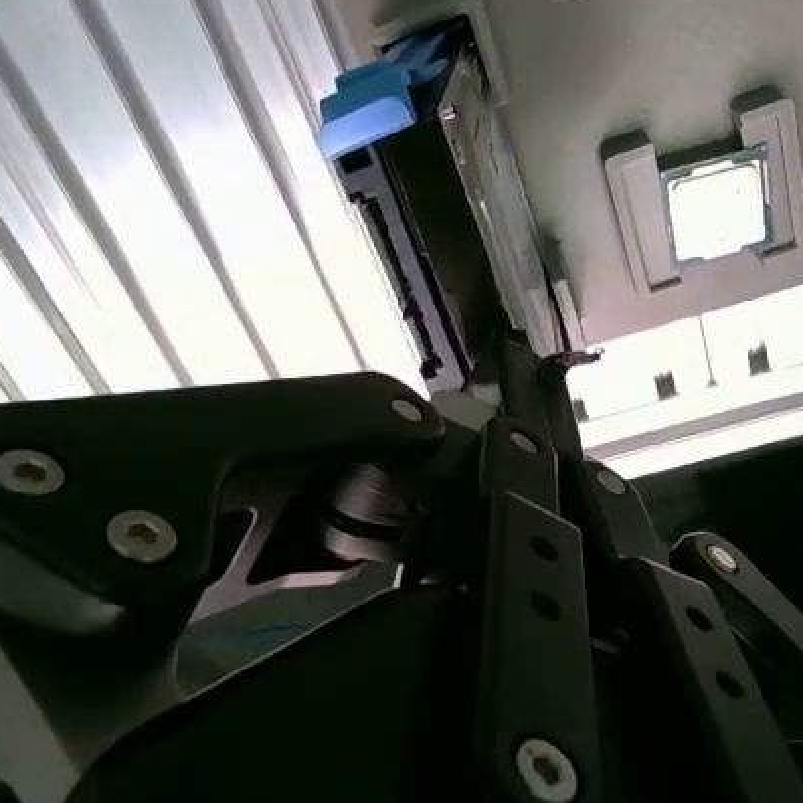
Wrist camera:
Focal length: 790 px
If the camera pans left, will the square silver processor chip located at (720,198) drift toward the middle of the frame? no
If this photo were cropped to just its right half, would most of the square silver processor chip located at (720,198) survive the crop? yes
